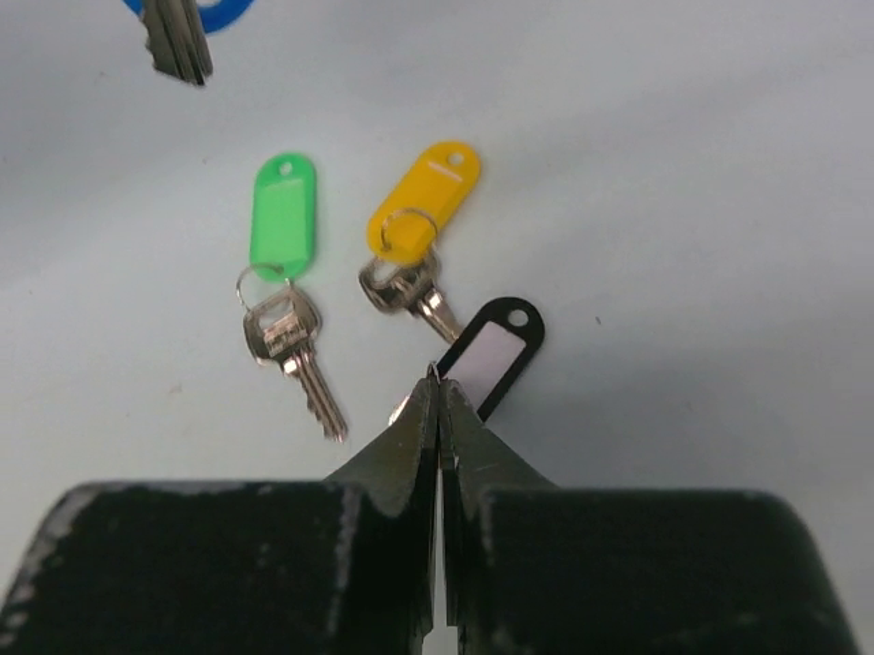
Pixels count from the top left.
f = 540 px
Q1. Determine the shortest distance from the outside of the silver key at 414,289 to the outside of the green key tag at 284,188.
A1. About 17 millimeters

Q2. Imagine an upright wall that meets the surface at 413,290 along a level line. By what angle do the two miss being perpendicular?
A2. About 1°

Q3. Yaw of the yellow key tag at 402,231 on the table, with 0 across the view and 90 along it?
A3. About 56°

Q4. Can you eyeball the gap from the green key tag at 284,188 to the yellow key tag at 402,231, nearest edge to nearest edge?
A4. About 18 millimeters

